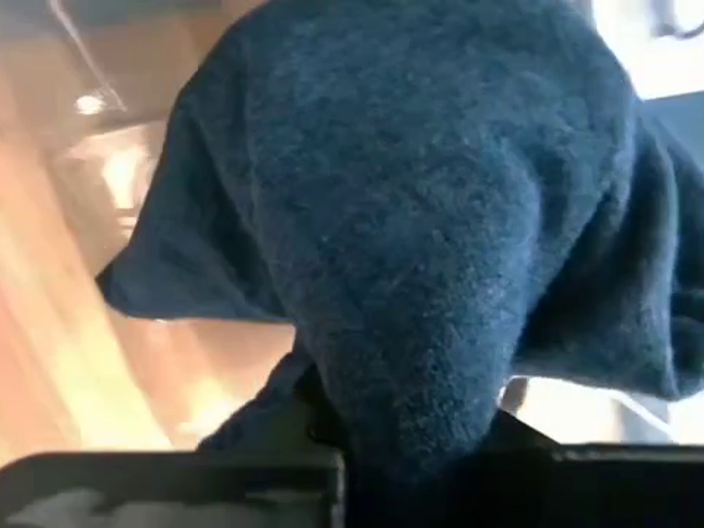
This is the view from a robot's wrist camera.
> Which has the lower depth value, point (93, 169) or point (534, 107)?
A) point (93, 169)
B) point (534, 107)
B)
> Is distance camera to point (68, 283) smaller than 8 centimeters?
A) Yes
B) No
B)
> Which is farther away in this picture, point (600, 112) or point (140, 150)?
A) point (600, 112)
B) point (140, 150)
B)
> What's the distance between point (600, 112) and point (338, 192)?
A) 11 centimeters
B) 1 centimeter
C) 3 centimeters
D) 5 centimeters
D)
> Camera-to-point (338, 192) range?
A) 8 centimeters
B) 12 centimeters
A)
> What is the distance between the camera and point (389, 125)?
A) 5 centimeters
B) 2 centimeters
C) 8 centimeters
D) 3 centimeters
C)
